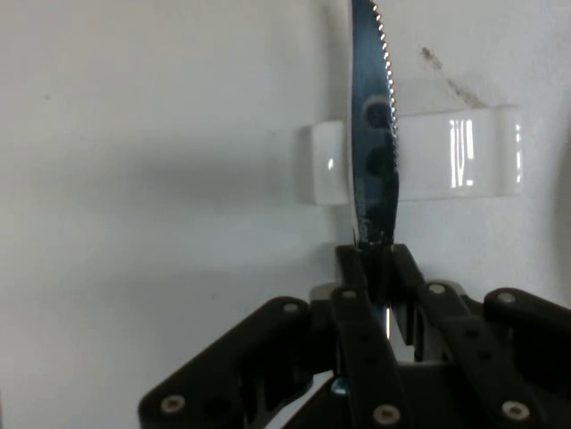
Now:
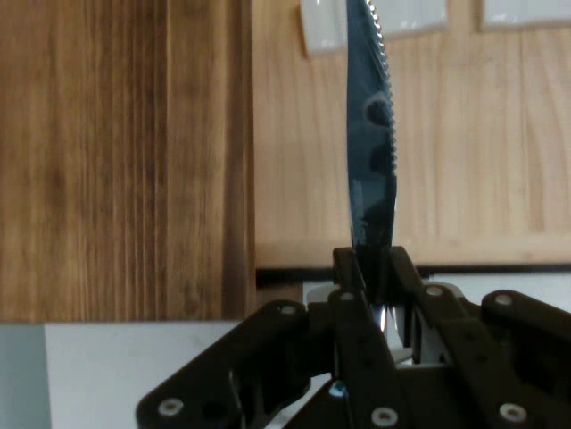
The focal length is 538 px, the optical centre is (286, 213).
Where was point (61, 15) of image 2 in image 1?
out of view
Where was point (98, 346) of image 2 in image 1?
out of view
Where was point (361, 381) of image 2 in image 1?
on the gripper
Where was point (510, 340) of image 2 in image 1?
moved
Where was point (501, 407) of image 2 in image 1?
on the gripper
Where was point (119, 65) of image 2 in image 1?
out of view
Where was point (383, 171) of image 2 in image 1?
moved
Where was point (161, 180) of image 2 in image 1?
out of view
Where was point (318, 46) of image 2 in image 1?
out of view
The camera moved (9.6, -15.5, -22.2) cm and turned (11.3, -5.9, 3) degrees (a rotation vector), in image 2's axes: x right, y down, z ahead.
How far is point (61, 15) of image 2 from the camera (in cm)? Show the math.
In image 1: out of view, so can't triangulate
Depth ≈ 34.7 cm
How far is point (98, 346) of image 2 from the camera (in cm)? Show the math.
In image 1: out of view, so can't triangulate
Depth ≈ 46.4 cm
